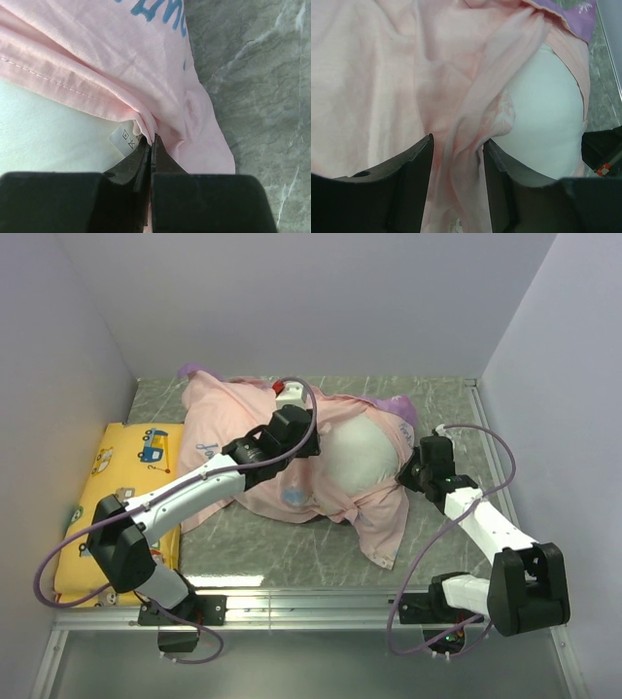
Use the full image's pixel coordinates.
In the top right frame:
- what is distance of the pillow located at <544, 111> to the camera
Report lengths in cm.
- 22 centimeters
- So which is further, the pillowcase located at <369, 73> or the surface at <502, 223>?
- The pillowcase located at <369, 73>
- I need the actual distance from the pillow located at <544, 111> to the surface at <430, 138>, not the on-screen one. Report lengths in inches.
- 6 inches
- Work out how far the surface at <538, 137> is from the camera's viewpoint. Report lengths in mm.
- 213 millimeters
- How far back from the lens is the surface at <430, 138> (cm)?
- 14 centimeters
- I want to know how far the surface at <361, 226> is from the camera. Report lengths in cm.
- 6 centimeters
